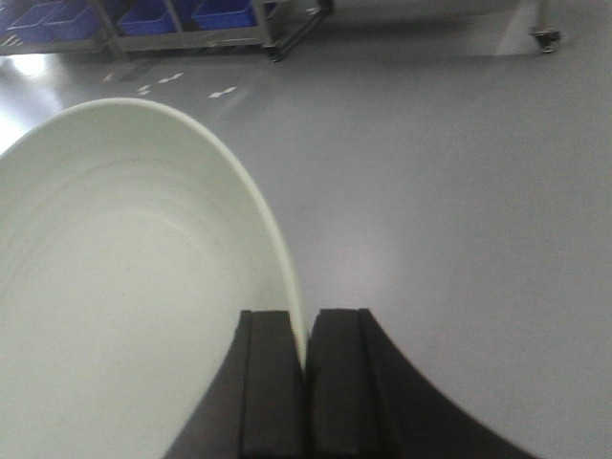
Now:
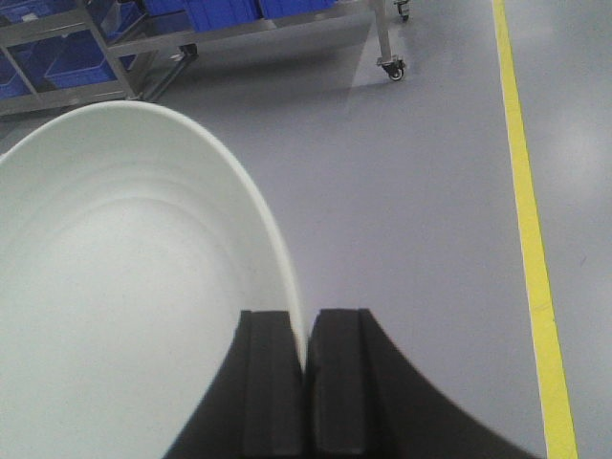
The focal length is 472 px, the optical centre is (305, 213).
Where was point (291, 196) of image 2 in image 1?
[411, 162]
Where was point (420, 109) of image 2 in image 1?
[573, 87]
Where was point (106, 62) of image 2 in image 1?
[250, 8]
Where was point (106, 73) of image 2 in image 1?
[248, 18]
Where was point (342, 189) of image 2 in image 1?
[468, 163]
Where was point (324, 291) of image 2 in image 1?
[433, 263]
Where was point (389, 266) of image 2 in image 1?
[510, 250]
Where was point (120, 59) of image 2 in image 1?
[264, 6]
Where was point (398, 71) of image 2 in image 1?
[551, 43]
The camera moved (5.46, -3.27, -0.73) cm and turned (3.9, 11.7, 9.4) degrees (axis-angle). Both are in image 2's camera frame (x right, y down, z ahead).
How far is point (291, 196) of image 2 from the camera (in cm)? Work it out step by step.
In image 1: (411, 162)
Lens distortion: small
Without the rotation = (411, 162) rotated by (-3.9, -11.7, -9.4) degrees = (306, 187)
Shift in x = 306 - 291 = 15 px
Pixels from centre = 306 - 305 = 1 px
Depth = (focal length * move right - pixels from centre * move ahead) / shift = (472 * 5.46 - 1 * (-0.73)) / 15 = (2577.12 - (-0.73)) / 15 = 2577.85 / 15 = 171.9 cm
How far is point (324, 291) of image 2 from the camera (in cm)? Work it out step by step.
In image 1: (433, 263)
Lens distortion: small
Without the rotation = (433, 263) rotated by (-3.9, -11.7, -9.4) degrees = (343, 280)
Shift in x = 343 - 324 = 19 px
Pixels from centre = 343 - 305 = 38 px
Depth = (focal length * move right - pixels from centre * move ahead) / shift = (472 * 5.46 - 38 * (-0.73)) / 19 = (2577.12 - (-27.74)) / 19 = 2604.86 / 19 = 137.1 cm
